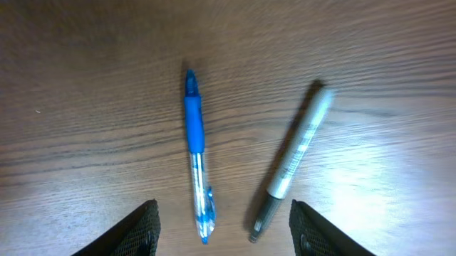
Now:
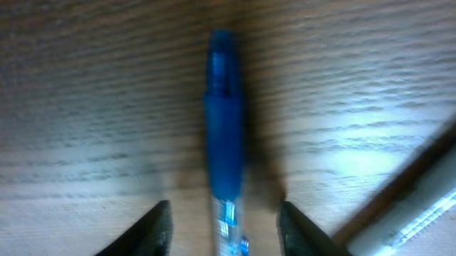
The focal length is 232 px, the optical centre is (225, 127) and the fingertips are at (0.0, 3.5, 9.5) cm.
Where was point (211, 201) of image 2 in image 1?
[189, 158]
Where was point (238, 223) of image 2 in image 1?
[204, 171]
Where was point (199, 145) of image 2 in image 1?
[182, 125]
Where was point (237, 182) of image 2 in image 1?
[202, 143]
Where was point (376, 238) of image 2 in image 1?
[278, 176]
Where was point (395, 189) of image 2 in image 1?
[285, 148]
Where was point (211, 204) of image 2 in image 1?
[190, 160]
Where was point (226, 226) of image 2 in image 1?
[197, 172]
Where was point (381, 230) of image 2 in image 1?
[280, 170]
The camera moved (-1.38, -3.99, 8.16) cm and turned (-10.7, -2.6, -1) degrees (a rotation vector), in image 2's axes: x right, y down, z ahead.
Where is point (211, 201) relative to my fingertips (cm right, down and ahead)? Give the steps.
Match in image 1: (189, 158)
Lens distortion: small
With the camera's turn undone = (189, 158) rotated by (10.7, 2.6, 1) degrees = (200, 114)
Parallax in y = 114 − 201 = -87 px
Pixels from centre = 114 − 127 = -13 px
Depth = (focal length × move down − pixels from centre × move ahead) ÷ parallax = (232 × (-3.99) − (-13) × 8.16) ÷ (-87) = (-925.68 − (-106.08)) ÷ (-87) = -819.6 ÷ (-87) = 9.4 cm
Right of the camera = (x − centre x) × depth ÷ focal length = (211 − 225) × 9.4 ÷ 232 = -0.6 cm
Down from the camera = (y − centre y) × depth ÷ focal length = (201 − 127) × 9.4 ÷ 232 = 3.0 cm
From the fingertips = (right, down, depth) − fingertips = (-0.6, 3.0, 9.4) − (0.0, 3.5, 9.5) = (-0.6, -0.5, -0.1) cm
Between the fingers? yes
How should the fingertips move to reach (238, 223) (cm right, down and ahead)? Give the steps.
Match in image 1: (204, 171)
Lens distortion: small
With the camera's turn undone = (204, 171) rotated by (10.7, 2.6, 1) degrees = (215, 127)
Parallax in y = 127 − 223 = -96 px
Pixels from centre = 127 − 127 = 0 px
Depth = (focal length × move down − pixels from centre × move ahead) ÷ parallax = (232 × (-3.99) − 0 × 8.16) ÷ (-96) = (-925.68 − 0) ÷ (-96) = -925.68 ÷ (-96) = 9.6 cm
Right of the camera = (x − centre x) × depth ÷ focal length = (238 − 225) × 9.6 ÷ 232 = 0.5 cm
Down from the camera = (y − centre y) × depth ÷ focal length = (223 − 127) × 9.6 ÷ 232 = 4.0 cm
From the fingertips = (right, down, depth) − fingertips = (0.5, 4.0, 9.6) − (0.0, 3.5, 9.5) = (0.5, 0.5, 0.1) cm
Between the fingers? yes
